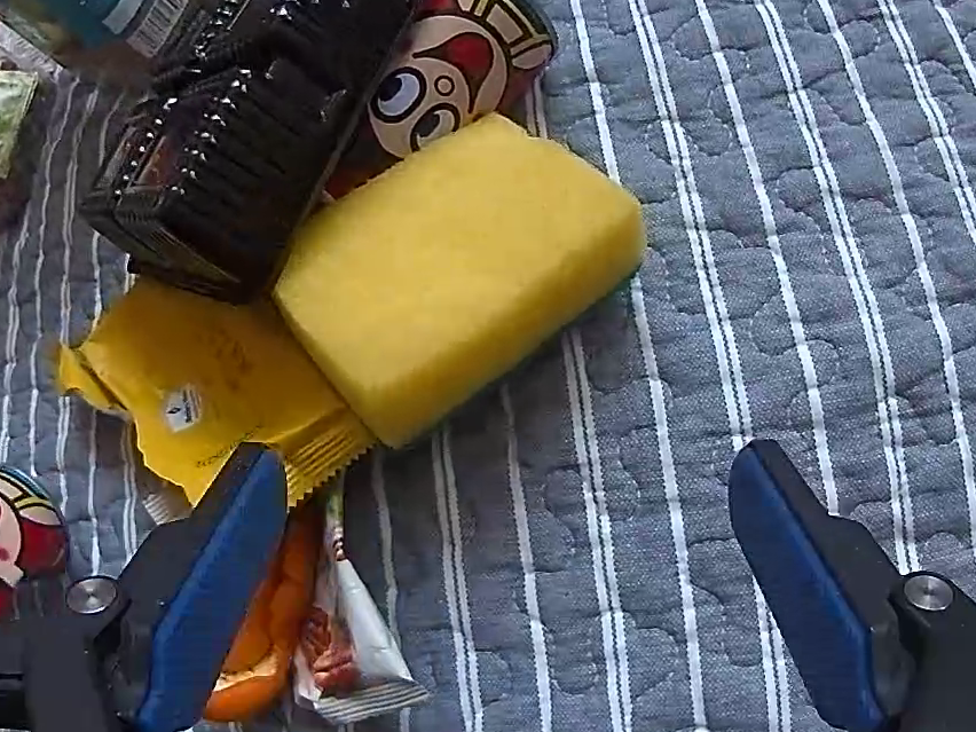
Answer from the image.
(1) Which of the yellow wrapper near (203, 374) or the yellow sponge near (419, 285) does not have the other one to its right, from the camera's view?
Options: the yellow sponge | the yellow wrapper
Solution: the yellow sponge
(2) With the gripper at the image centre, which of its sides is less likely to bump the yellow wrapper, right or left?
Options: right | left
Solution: right
